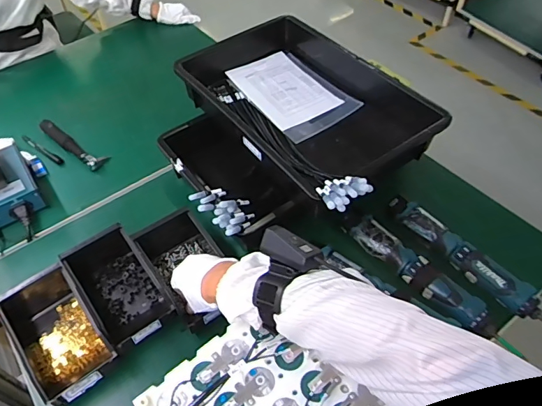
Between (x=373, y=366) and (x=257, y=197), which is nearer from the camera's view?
(x=373, y=366)

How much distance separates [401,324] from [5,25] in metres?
1.118

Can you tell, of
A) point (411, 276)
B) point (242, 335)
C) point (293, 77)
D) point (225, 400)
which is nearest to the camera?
point (225, 400)

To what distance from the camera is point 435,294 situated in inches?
26.16

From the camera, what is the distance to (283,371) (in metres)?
0.477

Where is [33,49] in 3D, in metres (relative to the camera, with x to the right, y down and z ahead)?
(-0.626, -0.407, 1.122)

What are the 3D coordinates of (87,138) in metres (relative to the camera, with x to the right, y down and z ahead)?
(-0.395, -0.139, 0.921)

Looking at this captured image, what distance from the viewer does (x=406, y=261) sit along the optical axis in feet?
2.301

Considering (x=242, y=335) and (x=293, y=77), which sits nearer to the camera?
(x=242, y=335)

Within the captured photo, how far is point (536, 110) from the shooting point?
7.470ft

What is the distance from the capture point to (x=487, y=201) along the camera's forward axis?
2.660 feet

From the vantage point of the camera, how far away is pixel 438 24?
2.605m

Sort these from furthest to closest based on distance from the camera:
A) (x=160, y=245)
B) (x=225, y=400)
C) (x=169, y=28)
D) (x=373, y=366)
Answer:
(x=169, y=28), (x=160, y=245), (x=225, y=400), (x=373, y=366)

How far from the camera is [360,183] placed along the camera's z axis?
56.5cm

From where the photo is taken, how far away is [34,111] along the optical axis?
96.0 centimetres

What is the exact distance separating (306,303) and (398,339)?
0.312ft

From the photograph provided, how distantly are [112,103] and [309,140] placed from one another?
0.508m

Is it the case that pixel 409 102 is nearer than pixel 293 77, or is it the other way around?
pixel 409 102

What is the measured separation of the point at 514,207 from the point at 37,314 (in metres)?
2.168

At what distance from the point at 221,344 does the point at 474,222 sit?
56.7 centimetres

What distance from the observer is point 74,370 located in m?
0.603

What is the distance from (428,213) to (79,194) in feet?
2.096

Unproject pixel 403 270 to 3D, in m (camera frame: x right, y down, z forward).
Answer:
(0.206, 0.105, 0.692)
